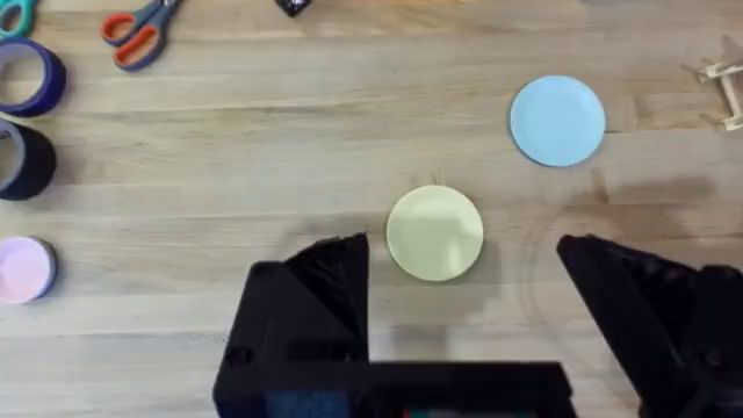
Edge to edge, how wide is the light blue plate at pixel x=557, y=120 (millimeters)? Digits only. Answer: 117
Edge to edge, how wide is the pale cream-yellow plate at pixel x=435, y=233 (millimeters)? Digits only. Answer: 118
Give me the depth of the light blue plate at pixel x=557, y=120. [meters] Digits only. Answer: 0.521
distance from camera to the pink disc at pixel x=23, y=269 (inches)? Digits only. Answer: 19.9
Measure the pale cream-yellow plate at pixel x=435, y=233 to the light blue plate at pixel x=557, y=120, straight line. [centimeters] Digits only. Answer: 20.6
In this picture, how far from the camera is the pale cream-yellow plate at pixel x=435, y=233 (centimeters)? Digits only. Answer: 51.4
